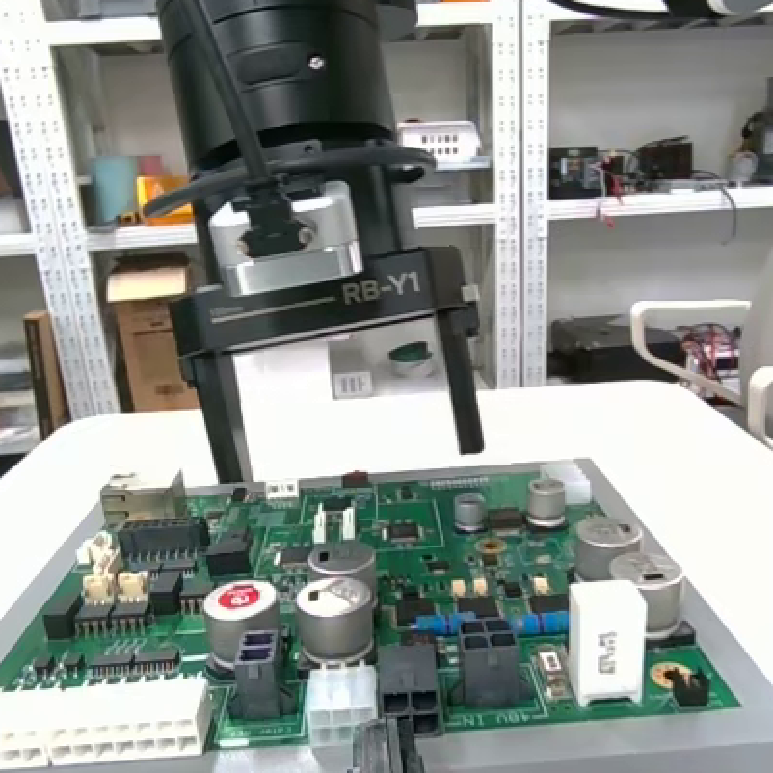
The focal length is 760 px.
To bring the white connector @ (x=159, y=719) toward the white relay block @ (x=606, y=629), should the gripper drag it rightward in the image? yes
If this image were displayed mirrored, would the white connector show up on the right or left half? right
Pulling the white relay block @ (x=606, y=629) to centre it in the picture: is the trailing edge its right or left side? right
